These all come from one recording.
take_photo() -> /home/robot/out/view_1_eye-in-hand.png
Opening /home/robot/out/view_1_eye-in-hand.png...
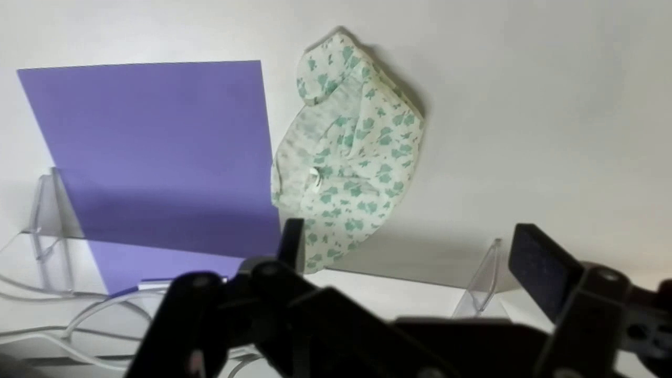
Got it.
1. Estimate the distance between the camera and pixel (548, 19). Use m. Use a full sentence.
Pixel (548, 19) lies at roughly 0.440m from the camera.
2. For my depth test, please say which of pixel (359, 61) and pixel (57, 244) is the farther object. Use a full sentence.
Seen from the camera, of pixel (359, 61) and pixel (57, 244) the further one is pixel (57, 244).
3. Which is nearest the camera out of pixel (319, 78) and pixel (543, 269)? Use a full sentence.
Between pixel (319, 78) and pixel (543, 269), the lens is nearest to pixel (543, 269).
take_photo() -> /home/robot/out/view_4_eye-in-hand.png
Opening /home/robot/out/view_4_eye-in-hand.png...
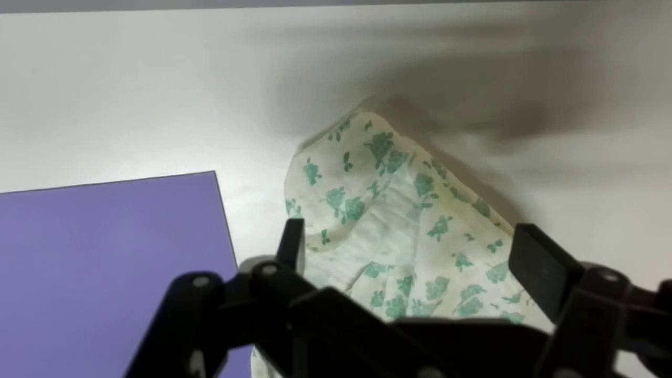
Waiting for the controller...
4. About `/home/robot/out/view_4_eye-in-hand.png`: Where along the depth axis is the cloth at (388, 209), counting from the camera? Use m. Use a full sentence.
In camera coordinates, the cloth at (388, 209) has a depth of 0.214m.
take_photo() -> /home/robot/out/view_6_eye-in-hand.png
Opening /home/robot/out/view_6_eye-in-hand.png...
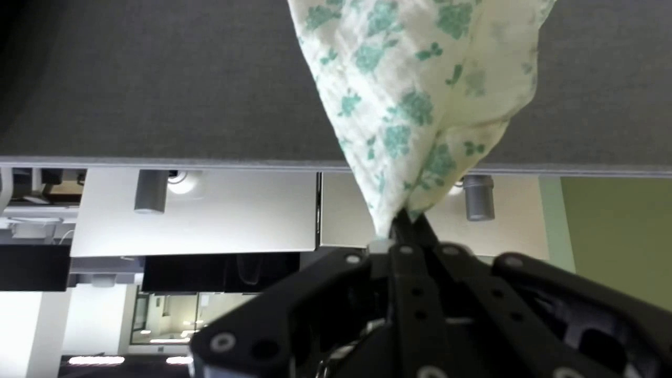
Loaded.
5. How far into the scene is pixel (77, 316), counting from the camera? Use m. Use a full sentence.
The estimated depth of pixel (77, 316) from the camera is 3.414m.
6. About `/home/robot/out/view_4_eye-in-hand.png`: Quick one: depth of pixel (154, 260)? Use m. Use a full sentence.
Pixel (154, 260) appears at a camera distance of 0.242m.
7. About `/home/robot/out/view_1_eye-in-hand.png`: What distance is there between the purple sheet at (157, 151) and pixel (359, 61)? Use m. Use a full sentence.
The purple sheet at (157, 151) and pixel (359, 61) sit about 0.266m from each other.
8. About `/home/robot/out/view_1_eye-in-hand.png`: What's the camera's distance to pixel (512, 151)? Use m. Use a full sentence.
In camera coordinates, pixel (512, 151) has a depth of 0.518m.
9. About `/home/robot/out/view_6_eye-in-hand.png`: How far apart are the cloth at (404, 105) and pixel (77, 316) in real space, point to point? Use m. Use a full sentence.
The segment joining the cloth at (404, 105) and pixel (77, 316) has a length of 4.175m.
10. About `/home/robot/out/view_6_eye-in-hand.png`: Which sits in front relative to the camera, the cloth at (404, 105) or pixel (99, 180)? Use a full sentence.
Between the cloth at (404, 105) and pixel (99, 180), the one that comes first in depth is the cloth at (404, 105).
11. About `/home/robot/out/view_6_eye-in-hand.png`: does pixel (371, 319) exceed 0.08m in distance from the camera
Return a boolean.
True
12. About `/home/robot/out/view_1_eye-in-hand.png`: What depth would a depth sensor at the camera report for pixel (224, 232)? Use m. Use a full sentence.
Pixel (224, 232) sits 0.533m from the camera.
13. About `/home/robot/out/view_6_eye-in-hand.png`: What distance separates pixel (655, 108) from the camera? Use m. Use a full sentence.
The camera is separated from pixel (655, 108) by 0.539m.
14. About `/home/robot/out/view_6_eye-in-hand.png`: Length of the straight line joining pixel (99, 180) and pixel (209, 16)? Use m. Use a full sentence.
As the crow flies, pixel (99, 180) to pixel (209, 16) is 0.558m.
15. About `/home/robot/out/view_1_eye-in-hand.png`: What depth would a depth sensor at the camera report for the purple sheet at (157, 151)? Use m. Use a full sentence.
The photo places the purple sheet at (157, 151) at a depth of 0.470m.
